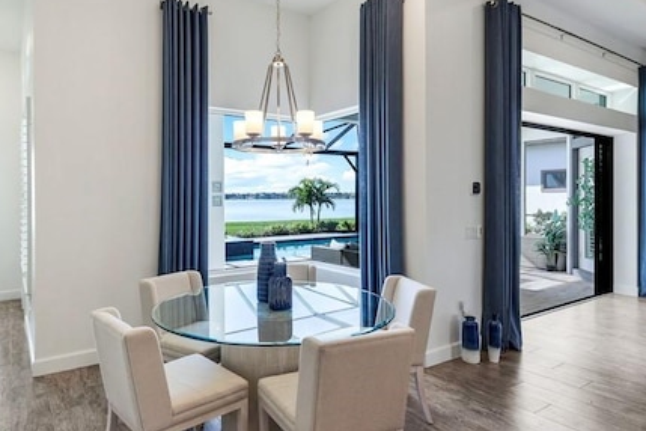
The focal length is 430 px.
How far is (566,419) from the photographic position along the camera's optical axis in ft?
9.89

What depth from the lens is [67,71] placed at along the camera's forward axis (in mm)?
3332

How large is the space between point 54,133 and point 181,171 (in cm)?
106

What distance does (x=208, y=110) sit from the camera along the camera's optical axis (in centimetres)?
407

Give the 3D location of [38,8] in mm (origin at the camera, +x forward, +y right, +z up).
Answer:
(3194, -2284, 1662)

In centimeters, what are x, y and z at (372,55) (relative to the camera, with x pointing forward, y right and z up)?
(398, 43, 147)

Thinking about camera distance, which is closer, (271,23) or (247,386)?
(247,386)

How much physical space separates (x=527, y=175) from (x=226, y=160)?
720 centimetres

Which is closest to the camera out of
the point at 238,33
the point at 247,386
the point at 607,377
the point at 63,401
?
the point at 247,386

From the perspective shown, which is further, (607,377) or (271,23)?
(271,23)

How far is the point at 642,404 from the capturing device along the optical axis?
3298 millimetres

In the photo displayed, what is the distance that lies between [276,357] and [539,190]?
28.1ft

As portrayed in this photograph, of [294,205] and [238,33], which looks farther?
[294,205]

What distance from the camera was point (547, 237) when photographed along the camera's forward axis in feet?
29.1

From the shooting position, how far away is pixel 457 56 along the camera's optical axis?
13.0 ft

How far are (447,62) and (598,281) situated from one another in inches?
192

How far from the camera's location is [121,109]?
11.8 feet

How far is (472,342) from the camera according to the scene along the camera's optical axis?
391cm

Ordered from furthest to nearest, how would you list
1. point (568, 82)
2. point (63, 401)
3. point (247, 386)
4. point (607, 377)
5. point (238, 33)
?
point (568, 82)
point (238, 33)
point (607, 377)
point (63, 401)
point (247, 386)

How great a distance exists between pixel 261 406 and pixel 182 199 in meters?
2.18

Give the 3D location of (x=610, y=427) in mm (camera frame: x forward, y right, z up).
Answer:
(2949, 1769, -1313)

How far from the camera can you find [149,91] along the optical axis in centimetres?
376

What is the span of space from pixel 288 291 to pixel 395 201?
1538mm
